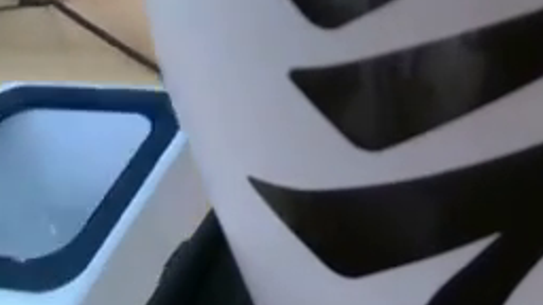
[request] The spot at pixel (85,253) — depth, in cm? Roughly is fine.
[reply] It's roughly 22 cm from the lens.
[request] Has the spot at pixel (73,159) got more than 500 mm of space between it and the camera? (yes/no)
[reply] No
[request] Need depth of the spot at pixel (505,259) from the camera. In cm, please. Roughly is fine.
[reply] 6 cm, roughly.
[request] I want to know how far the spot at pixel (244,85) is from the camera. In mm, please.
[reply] Looks like 60 mm.
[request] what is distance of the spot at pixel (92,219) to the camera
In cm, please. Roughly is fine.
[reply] 23 cm, roughly.
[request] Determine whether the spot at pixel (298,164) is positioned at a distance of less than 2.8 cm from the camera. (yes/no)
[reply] No
